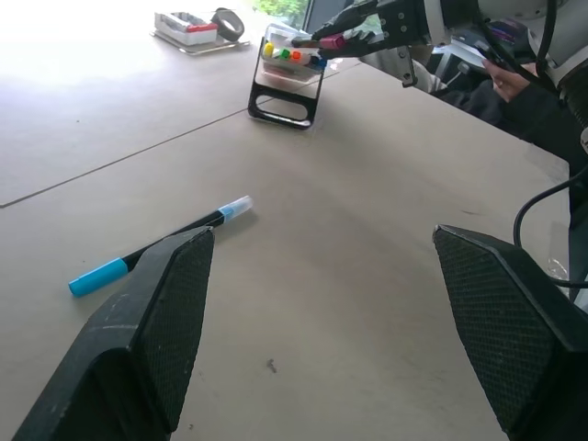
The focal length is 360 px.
depth of the spot at pixel <541, 345> - 6.1 centimeters
est. distance the spot at pixel <433, 103> to the spot at pixel <209, 221> - 50.1 centimeters
depth to the spot at pixel <556, 94> - 31.6 centimeters
